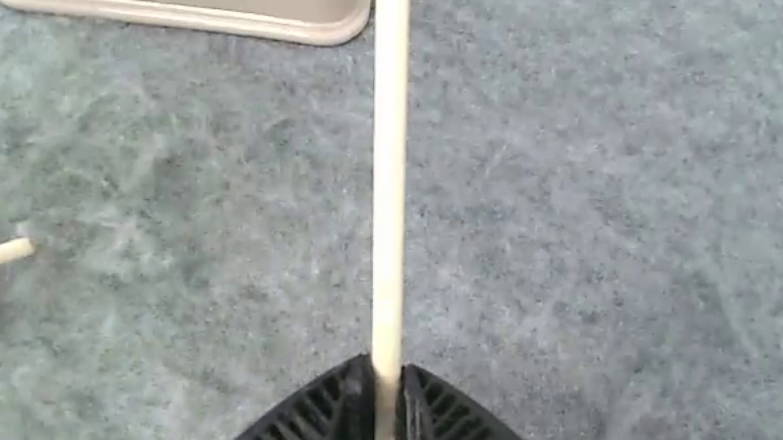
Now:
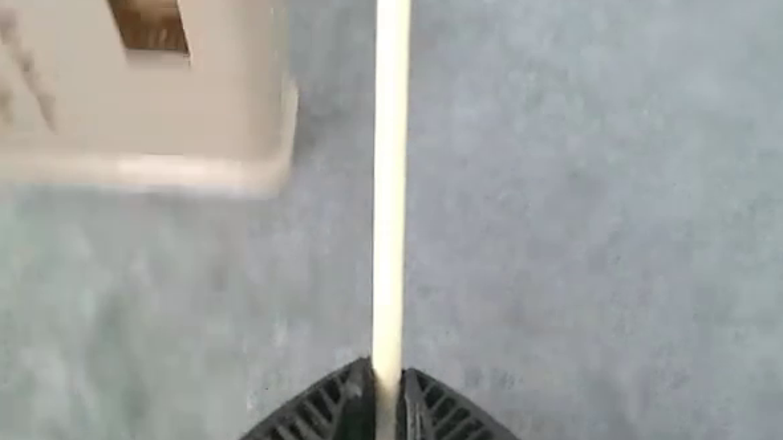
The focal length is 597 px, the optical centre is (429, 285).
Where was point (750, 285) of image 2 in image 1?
out of view
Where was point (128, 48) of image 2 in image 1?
out of view
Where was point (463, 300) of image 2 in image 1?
[552, 173]
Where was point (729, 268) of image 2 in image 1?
out of view
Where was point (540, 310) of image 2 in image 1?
[639, 192]
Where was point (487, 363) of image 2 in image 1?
[574, 246]
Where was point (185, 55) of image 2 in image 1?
out of view
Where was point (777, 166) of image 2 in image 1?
out of view
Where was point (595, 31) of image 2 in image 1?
out of view
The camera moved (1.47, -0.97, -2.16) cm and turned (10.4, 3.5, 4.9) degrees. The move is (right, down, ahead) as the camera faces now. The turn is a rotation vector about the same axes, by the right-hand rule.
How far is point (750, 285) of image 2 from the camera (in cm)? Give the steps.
Same point in image 1: out of view, so can't triangulate
Depth by eye: about 26.2 cm
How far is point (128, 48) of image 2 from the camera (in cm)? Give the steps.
Same point in image 1: out of view, so can't triangulate
Depth by eye: about 20.6 cm
